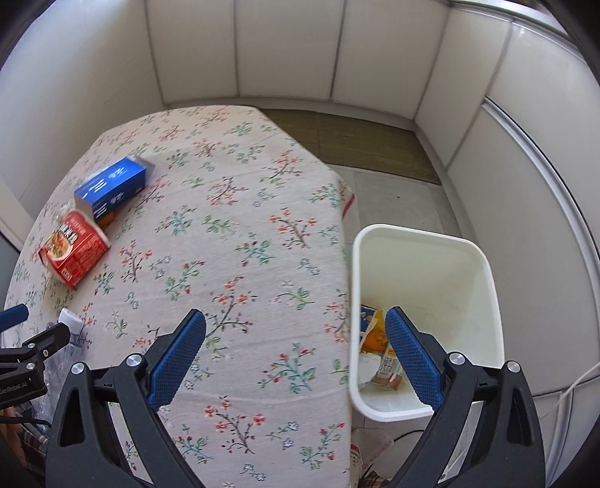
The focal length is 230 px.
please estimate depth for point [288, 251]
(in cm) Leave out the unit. 24.8
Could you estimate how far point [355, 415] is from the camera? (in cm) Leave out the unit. 36.7
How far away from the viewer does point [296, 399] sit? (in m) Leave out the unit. 0.171
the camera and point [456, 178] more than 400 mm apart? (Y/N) Y
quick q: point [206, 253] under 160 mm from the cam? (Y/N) N
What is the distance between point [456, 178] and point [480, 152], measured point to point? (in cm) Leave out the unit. 14.4
